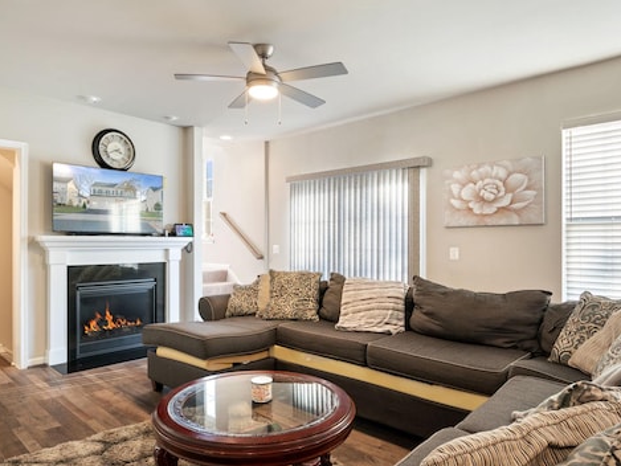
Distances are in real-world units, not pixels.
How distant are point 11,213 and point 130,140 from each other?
1.70 meters

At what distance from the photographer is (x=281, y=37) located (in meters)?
2.97

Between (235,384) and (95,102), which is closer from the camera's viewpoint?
(235,384)

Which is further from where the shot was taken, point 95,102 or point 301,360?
point 95,102

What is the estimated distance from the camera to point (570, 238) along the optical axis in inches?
146

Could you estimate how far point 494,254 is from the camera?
408cm

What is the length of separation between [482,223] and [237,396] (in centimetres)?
302

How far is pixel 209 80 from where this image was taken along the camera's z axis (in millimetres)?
2959

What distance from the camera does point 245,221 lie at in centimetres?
642

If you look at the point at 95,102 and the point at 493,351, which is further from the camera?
the point at 95,102

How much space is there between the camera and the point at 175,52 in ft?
10.4

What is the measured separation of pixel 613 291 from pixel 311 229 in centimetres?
319

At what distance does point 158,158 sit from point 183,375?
2.98 meters

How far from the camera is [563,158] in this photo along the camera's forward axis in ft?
12.2

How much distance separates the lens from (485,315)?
9.17 ft

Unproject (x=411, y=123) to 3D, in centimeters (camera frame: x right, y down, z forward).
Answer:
(107, -117, 466)

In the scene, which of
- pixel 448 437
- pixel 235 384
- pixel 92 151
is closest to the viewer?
pixel 448 437

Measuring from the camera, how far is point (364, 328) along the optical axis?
3.11m

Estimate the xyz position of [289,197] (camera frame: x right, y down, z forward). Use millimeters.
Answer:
(-305, -483, 5846)

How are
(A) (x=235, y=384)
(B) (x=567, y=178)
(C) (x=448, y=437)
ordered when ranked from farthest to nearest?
(B) (x=567, y=178), (A) (x=235, y=384), (C) (x=448, y=437)

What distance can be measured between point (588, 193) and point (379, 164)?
1987 millimetres

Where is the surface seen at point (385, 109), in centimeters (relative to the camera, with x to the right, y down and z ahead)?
(81, -134, 468)

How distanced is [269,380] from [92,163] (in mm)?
3534
